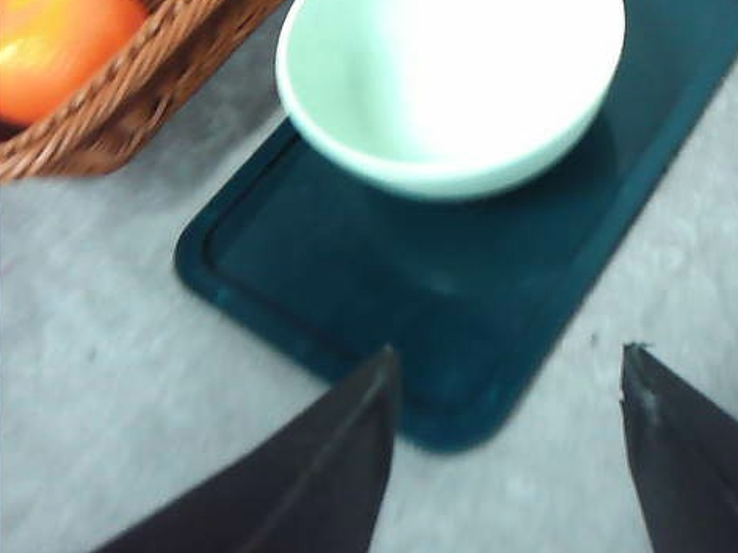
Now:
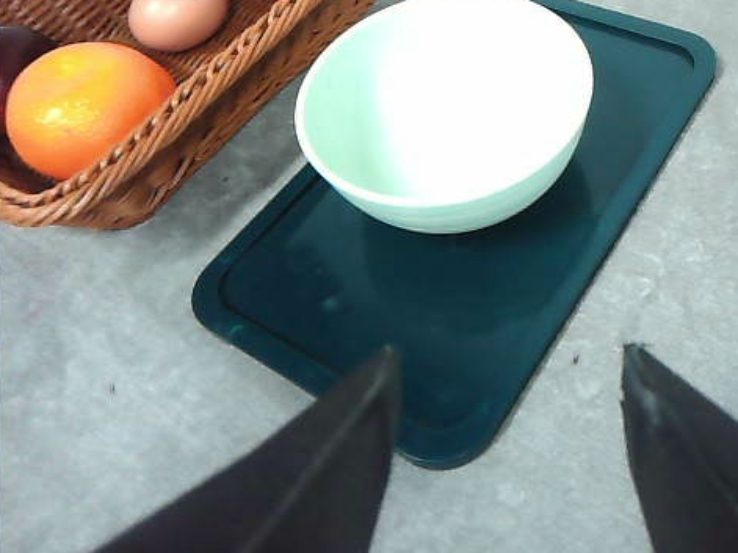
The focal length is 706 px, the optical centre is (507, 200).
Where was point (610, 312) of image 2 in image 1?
[634, 286]
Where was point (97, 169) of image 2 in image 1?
[57, 121]
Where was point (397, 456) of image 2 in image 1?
[398, 444]
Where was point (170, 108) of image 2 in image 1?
[135, 48]
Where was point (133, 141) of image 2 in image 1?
[96, 87]
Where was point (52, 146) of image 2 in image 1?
[12, 88]
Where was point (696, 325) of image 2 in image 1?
[730, 305]
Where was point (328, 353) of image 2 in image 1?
[323, 325]
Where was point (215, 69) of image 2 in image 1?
[186, 0]
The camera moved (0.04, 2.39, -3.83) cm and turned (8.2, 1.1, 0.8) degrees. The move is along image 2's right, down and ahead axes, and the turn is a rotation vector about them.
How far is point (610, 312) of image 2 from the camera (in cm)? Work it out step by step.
Match in image 1: (634, 286)
Lens distortion: small
With the camera's turn undone = (634, 286) rotated by (-8.2, -1.1, -0.8) degrees = (625, 389)
Parallax in y = 389 - 312 = 77 px
Pixels from centre = 389 - 200 = 189 px
Depth = (focal length · move down - pixels from centre · move ahead) / parallax = (706 · 2.39 - 189 · (-3.83)) / 77 = (1687.34 - (-723.87)) / 77 = 2411.21 / 77 = 31.3 cm
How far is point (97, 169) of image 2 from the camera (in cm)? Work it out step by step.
Match in image 1: (57, 121)
Lens distortion: small
With the camera's turn undone = (57, 121) rotated by (-8.2, -1.1, -0.8) degrees = (40, 228)
Parallax in y = 228 - 169 = 59 px
Pixels from centre = 228 - 200 = 28 px
Depth = (focal length · move down - pixels from centre · move ahead) / parallax = (706 · 2.39 - 28 · (-3.83)) / 59 = (1687.34 - (-107.24)) / 59 = 1794.58 / 59 = 30.4 cm
